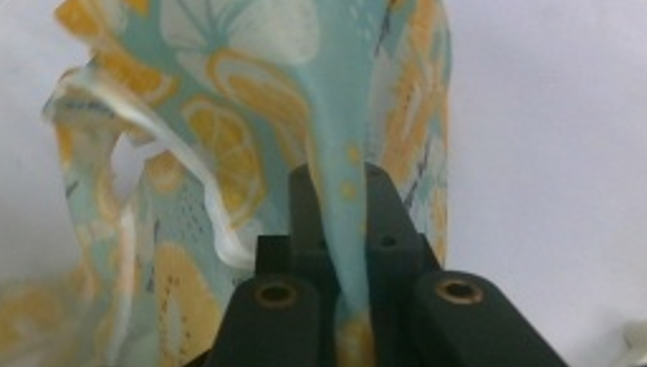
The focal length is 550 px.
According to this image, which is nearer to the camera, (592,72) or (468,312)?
(468,312)

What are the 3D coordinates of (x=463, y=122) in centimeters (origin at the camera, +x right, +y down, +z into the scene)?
(8.7, -3.8, 34.9)

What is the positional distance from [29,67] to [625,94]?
15.42 inches

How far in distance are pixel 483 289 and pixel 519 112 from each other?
30.1 cm

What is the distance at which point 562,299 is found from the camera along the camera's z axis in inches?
12.62

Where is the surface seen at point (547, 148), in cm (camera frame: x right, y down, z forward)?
(13.5, -2.2, 34.4)

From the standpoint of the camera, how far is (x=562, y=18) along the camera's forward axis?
36.7cm

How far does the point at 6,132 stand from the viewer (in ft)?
1.152

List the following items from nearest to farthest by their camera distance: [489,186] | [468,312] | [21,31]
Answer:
[468,312] → [489,186] → [21,31]

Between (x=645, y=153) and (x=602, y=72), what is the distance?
0.186ft

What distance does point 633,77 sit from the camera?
35.6cm

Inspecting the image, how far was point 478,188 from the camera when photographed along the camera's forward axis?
0.338 m

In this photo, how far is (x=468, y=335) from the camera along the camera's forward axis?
0.210ft

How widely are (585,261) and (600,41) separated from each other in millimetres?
144

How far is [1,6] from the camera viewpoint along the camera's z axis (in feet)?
1.227

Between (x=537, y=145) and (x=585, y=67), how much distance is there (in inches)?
2.49

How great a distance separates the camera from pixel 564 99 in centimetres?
35.2

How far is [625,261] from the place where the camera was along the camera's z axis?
326 mm

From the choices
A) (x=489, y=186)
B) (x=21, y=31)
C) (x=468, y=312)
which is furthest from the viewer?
(x=21, y=31)

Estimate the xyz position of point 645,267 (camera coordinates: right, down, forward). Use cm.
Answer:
(18.2, 4.7, 32.5)

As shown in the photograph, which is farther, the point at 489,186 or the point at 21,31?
the point at 21,31

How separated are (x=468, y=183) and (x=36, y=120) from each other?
0.929 feet
